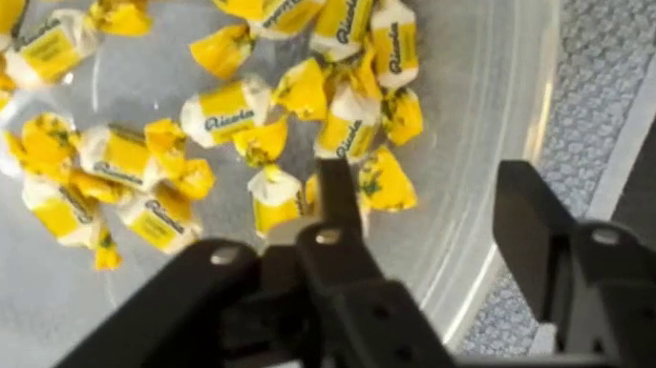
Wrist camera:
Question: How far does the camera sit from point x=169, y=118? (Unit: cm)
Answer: 22.4

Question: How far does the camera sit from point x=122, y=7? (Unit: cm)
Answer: 20.2

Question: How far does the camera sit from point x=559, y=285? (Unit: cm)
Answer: 13.9

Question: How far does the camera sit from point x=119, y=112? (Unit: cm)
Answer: 22.7

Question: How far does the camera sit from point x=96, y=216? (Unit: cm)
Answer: 22.5

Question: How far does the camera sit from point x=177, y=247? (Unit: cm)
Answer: 22.7

